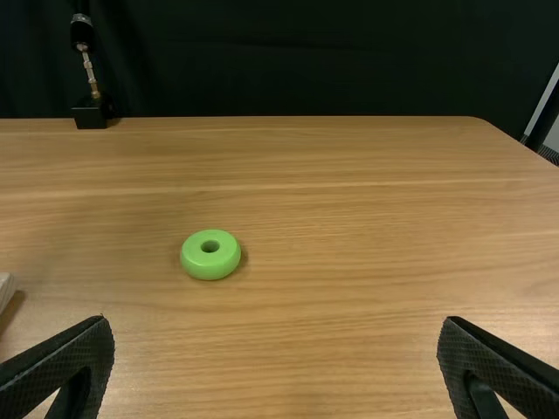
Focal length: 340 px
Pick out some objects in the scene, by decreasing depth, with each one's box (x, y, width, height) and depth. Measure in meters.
black metal stand: [72, 94, 42, 35], 0.527 m
green toy ring: [181, 230, 60, 50], 0.293 m

